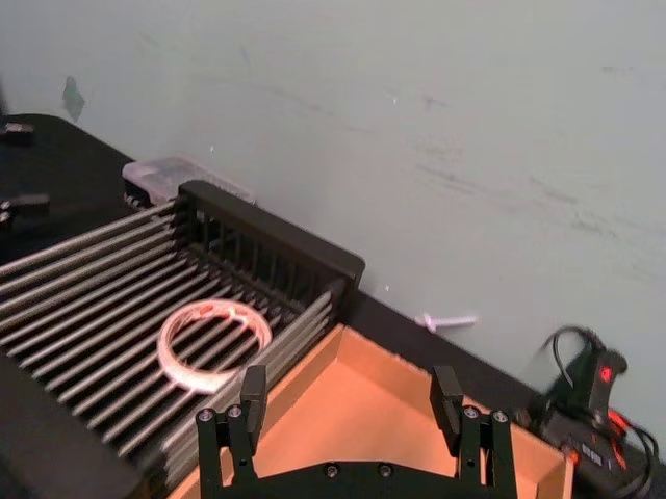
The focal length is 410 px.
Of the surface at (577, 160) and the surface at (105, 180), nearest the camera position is the surface at (577, 160).
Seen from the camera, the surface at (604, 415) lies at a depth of 311 millimeters.
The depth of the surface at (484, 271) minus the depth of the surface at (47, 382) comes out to 88 millimeters.
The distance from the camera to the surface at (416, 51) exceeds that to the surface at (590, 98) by 57 millimeters.
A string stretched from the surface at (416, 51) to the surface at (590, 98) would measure 142 millimeters.
